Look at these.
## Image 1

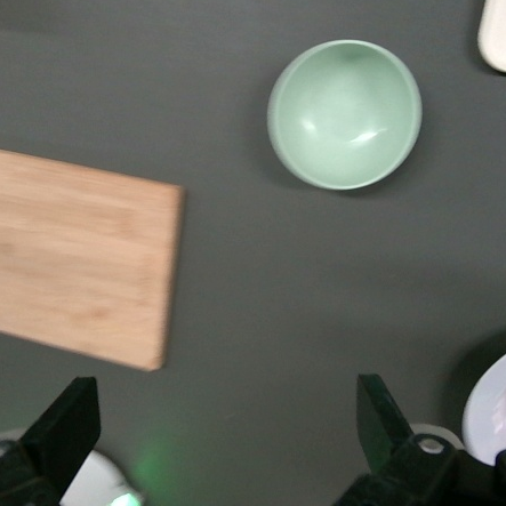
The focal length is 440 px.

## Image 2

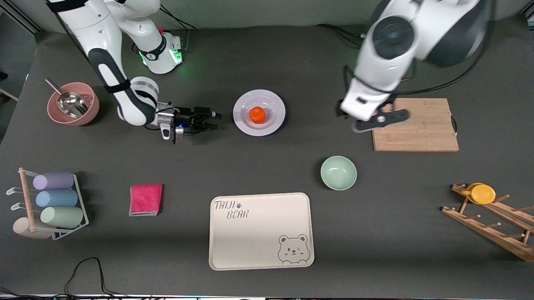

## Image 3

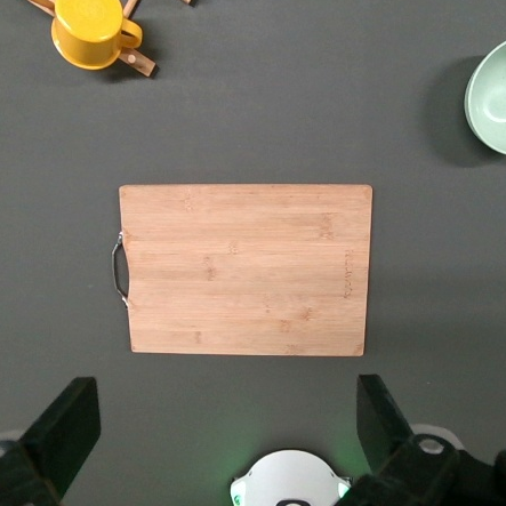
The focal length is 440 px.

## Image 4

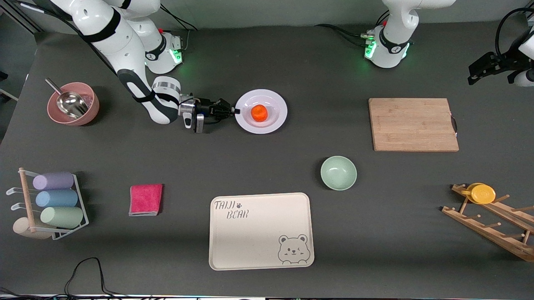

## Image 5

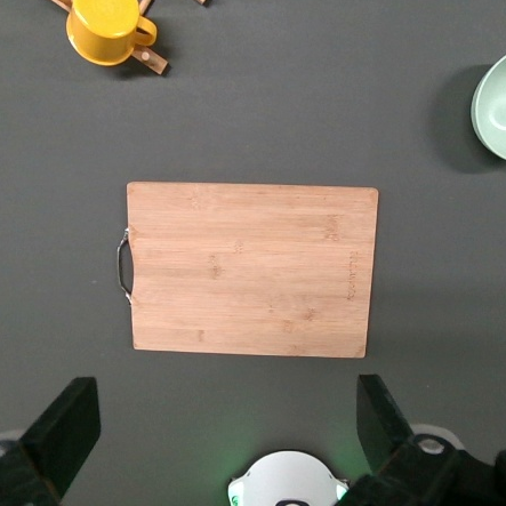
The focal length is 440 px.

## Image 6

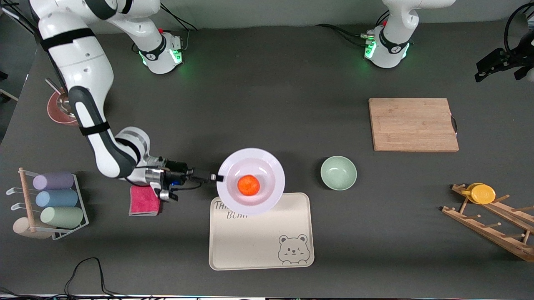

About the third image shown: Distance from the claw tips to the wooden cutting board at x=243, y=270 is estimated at 43.8 cm.
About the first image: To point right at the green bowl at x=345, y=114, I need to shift 10.0 cm right and 16.1 cm up.
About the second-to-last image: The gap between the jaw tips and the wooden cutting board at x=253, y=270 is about 44.1 cm.
